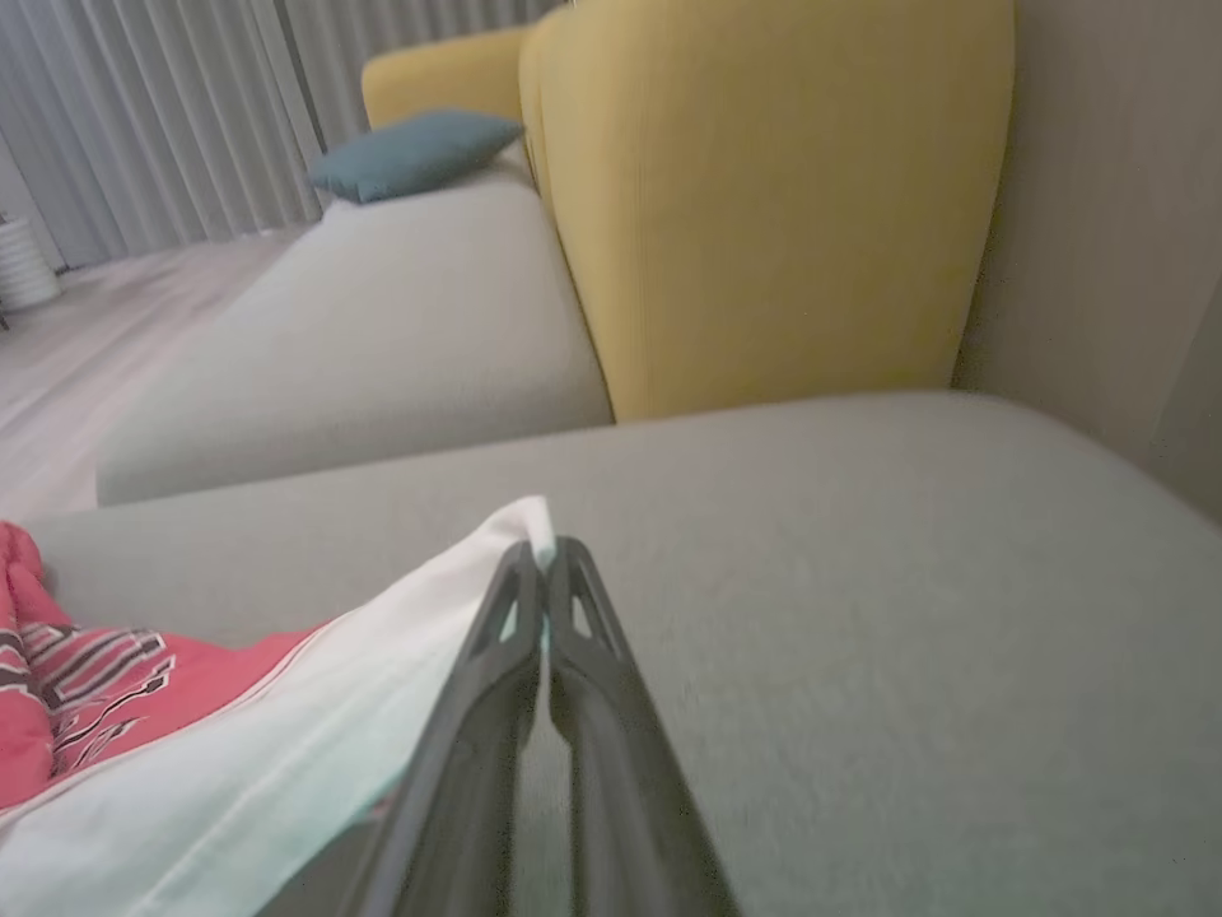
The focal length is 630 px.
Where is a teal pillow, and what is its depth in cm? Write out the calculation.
Location: (432, 148)
Endpoints: (325, 188), (511, 121)
Size in pixels = √((511 − 325)² + (188 − 121)²) = 198 px
Actual size ≈ 51.8 cm
Distance from the camera = focal length × actual size / size in pixels = 630 × 51.8 / 198 = 164.8 cm
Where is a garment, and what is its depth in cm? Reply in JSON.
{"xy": [54, 715], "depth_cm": 26.6}
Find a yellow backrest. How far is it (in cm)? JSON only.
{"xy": [766, 142], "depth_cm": 44.5}
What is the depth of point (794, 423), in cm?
44.5
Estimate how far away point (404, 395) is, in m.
0.64
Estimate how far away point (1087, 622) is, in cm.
26.8
